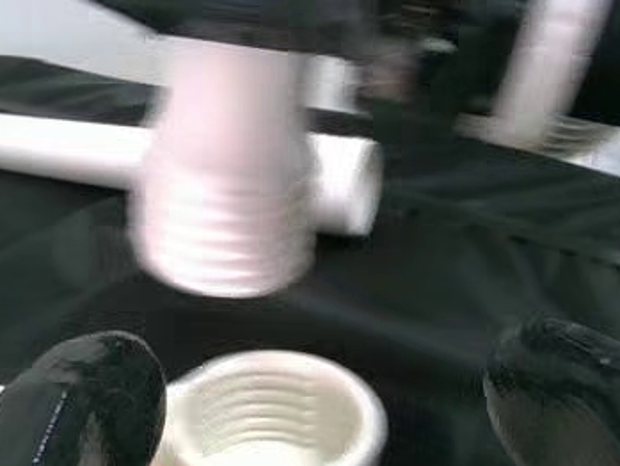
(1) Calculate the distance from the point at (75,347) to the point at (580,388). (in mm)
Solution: ~58 millimeters
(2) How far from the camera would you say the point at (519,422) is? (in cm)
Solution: That's 9.2 centimeters.
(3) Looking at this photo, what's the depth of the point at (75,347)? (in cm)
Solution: Estimated at 8.6 centimeters.
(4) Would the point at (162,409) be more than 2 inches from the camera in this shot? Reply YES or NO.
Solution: YES.
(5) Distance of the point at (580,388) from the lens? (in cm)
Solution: It's 7.6 centimeters away.
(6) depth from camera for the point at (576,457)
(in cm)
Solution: It's roughly 7.6 centimeters from the lens.
